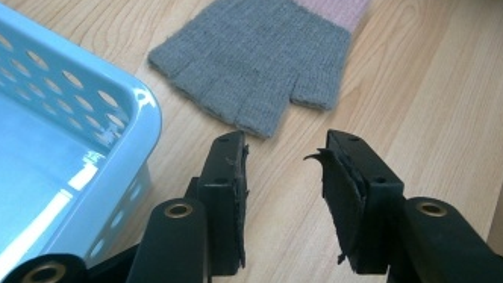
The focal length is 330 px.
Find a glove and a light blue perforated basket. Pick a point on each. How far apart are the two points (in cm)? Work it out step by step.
Glove: at (253, 58), depth ≈ 21.7 cm
Light blue perforated basket: at (52, 117), depth ≈ 17.2 cm
Difference across the image ≈ 11.4 cm
Depth difference = 21.7 - 17.2 = 4.5 cm
Straight-line distance = √(difference across the image² + depth difference²) = √(11.4² + 4.5²) = 12.3 cm
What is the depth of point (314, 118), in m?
0.216
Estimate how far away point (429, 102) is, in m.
0.241
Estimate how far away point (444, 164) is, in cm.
22.4
